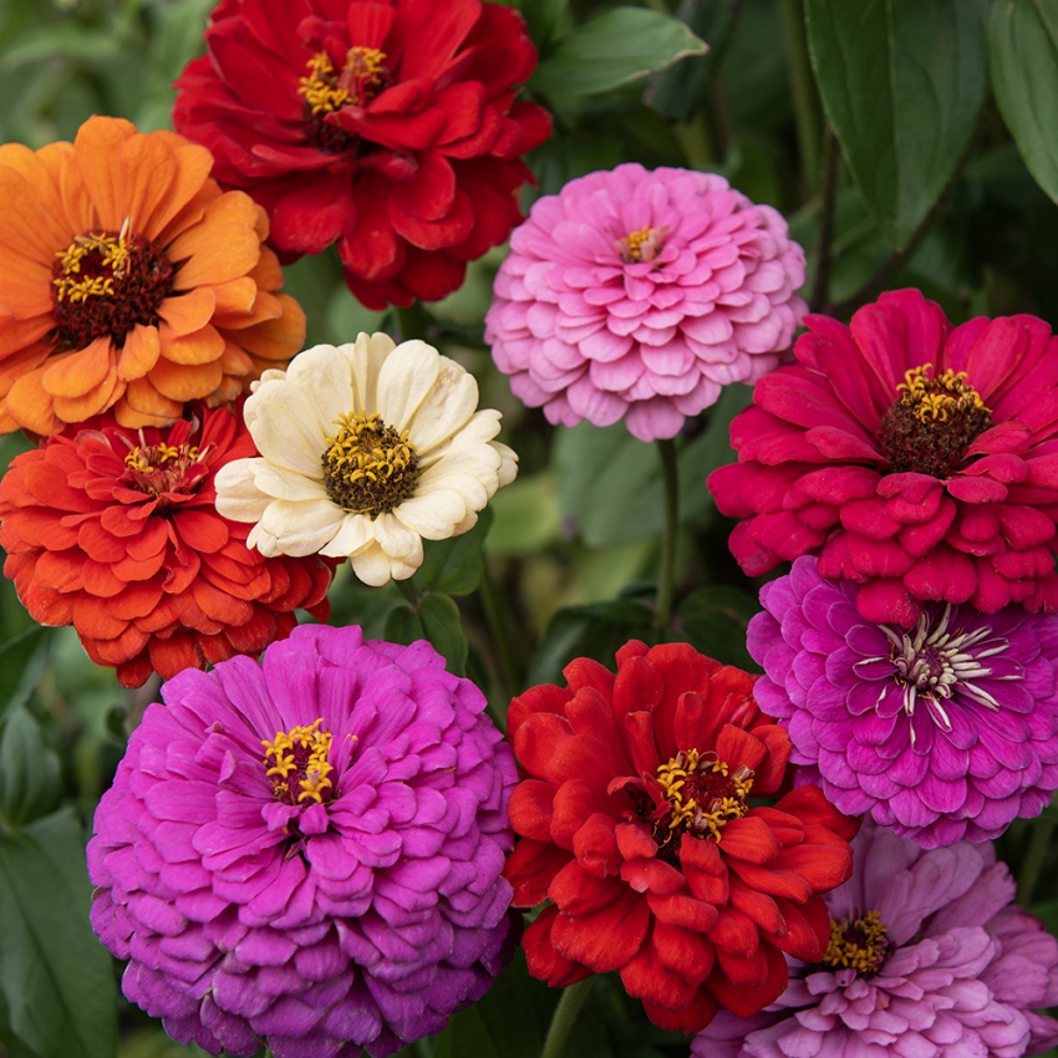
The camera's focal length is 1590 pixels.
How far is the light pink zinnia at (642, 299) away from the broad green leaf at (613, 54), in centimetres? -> Close to 10.5 cm.
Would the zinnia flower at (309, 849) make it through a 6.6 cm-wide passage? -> No
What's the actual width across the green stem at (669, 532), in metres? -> Around 0.005 m, I'd say.
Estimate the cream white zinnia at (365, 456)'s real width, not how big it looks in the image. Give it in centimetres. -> Just about 6.3 cm.
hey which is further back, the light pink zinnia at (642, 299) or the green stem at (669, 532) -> The green stem is deeper.
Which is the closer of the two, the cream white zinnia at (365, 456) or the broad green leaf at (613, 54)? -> The cream white zinnia is the nearer one.
